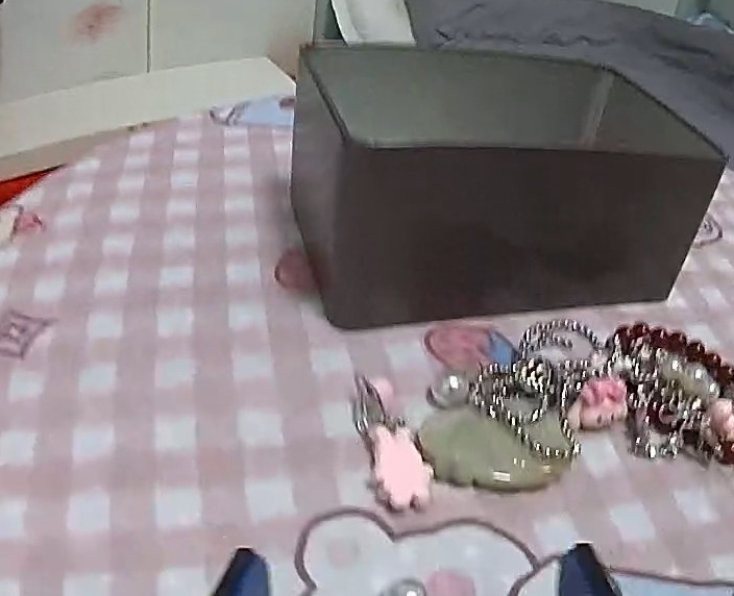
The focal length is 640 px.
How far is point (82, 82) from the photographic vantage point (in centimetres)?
124.3

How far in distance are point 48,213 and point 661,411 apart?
0.251m

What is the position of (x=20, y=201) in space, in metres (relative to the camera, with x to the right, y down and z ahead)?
(-0.157, -0.049, 0.263)

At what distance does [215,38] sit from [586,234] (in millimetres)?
1309

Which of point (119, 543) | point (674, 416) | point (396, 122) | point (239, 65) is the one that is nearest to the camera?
point (119, 543)

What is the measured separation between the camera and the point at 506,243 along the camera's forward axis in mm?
204

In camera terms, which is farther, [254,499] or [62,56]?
[62,56]

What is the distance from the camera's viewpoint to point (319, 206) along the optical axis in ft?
0.692

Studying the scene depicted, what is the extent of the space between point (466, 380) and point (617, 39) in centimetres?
131.2

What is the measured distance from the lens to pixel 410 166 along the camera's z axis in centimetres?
17.7

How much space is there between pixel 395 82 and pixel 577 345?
128mm

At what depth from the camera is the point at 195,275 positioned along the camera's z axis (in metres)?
0.227

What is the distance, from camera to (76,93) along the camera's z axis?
47.12 inches

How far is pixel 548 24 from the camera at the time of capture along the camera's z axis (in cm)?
121.7

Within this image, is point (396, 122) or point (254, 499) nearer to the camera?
point (254, 499)

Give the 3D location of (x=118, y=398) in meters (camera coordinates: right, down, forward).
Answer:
(-0.074, 0.028, 0.180)

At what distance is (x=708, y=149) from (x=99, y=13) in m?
1.295

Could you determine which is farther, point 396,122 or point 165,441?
point 396,122

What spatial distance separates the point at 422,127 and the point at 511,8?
110.2 cm

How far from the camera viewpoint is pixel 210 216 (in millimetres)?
258

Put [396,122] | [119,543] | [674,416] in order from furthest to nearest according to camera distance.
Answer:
[396,122] → [674,416] → [119,543]

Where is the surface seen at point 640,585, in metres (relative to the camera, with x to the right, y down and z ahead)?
(0.071, 0.073, 0.145)

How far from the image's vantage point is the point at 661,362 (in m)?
0.204
